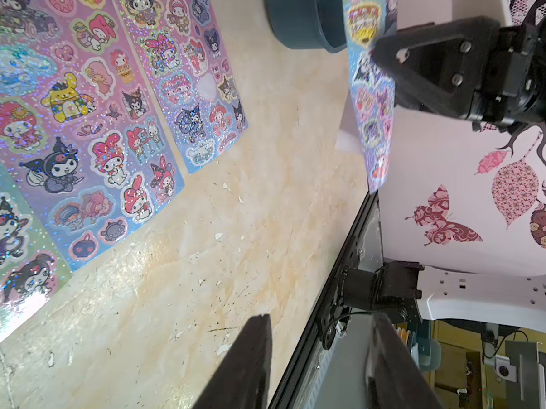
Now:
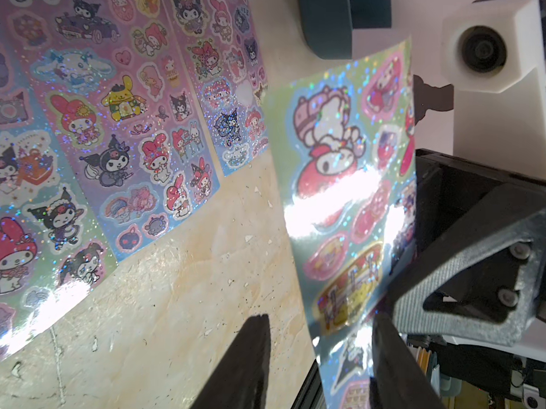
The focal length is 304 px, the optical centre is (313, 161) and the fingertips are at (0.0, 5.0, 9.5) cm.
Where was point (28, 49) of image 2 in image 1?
out of view
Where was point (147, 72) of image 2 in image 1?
[94, 68]
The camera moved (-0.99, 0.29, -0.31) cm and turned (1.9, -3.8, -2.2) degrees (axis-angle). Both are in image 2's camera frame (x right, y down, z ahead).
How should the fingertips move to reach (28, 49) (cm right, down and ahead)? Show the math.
Same point in image 1: out of view, so can't triangulate
Depth: about 14.0 cm
Right of the camera: about -13.2 cm
Down from the camera: about -4.8 cm
From the fingertips = (right, down, depth) - fingertips = (-13.2, -4.8, 14.0) - (0.0, 5.0, 9.5) = (-13.2, -9.8, 4.5) cm
Between the fingers? no
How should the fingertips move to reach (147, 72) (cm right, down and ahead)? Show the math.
Same point in image 1: (94, 68)
Lens distortion: small
Without the rotation = (94, 68) rotated by (-1.9, 3.8, 2.2) degrees = (128, 75)
Shift in x = 128 - 147 = -19 px
Pixels from centre = 128 - 313 = -185 px
Depth = (focal length * move right - pixels from centre * move ahead) / shift = (304 * (-0.99) - (-185) * (-0.31)) / (-19) = (-300.96 - 57.35) / (-19) = -358.31 / (-19) = 18.9 cm
Right of the camera: about -10.4 cm
Down from the camera: about -5.2 cm
From the fingertips = (right, down, depth) - fingertips = (-10.4, -5.2, 18.9) - (0.0, 5.0, 9.5) = (-10.4, -10.2, 9.4) cm
Between the fingers? no
